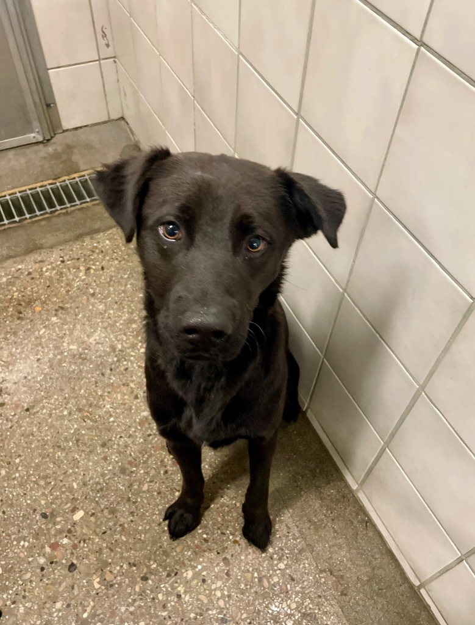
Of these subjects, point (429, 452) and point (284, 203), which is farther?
point (429, 452)

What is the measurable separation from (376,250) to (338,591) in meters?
0.92

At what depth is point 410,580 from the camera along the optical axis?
4.37 ft

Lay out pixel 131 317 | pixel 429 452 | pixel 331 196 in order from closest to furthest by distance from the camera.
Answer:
pixel 331 196, pixel 429 452, pixel 131 317

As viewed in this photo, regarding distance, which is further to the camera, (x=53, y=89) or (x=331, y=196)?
(x=53, y=89)

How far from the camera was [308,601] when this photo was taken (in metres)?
1.28

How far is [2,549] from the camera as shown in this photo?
1.32 m

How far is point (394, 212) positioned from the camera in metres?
0.93

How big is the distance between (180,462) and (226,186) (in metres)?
0.71

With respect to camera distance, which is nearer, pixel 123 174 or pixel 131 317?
pixel 123 174

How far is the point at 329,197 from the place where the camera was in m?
0.88

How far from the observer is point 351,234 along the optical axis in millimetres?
1083

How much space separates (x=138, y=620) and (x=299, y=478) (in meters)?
0.58

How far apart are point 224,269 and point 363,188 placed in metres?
0.38

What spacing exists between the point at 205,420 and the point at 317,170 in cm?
62

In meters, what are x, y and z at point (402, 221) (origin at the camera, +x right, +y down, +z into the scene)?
(0.31, -0.17, 0.91)

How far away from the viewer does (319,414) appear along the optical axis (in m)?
1.55

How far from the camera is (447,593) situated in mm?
1206

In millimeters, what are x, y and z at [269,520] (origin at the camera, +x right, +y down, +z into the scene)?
(89, 575, 1348)

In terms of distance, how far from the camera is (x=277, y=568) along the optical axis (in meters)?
1.32

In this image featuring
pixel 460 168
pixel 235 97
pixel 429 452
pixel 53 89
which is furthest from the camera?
pixel 53 89

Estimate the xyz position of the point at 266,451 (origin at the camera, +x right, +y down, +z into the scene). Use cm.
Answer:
(7, 33, 116)

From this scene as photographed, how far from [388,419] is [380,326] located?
0.26m
